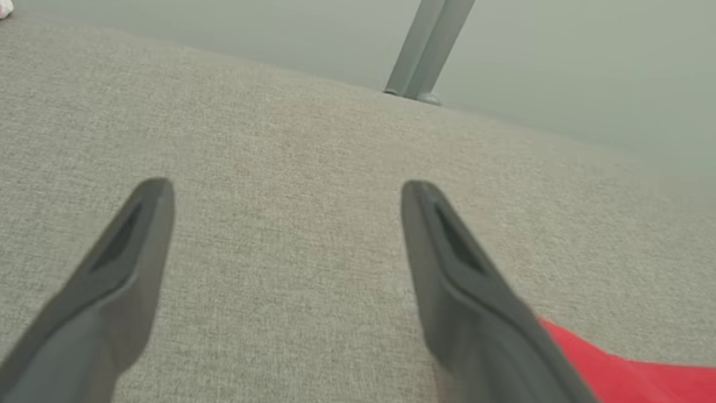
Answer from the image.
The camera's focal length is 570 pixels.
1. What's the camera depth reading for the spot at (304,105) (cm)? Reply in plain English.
The camera sees the spot at (304,105) at a depth of 40.6 cm.
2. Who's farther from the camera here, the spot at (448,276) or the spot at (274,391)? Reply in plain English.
In terms of distance to the camera, between the spot at (448,276) and the spot at (274,391) the larger belongs to the spot at (274,391).
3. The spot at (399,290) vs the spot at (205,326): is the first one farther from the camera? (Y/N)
Y
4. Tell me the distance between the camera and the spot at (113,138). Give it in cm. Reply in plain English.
The spot at (113,138) sits 29.3 cm from the camera.
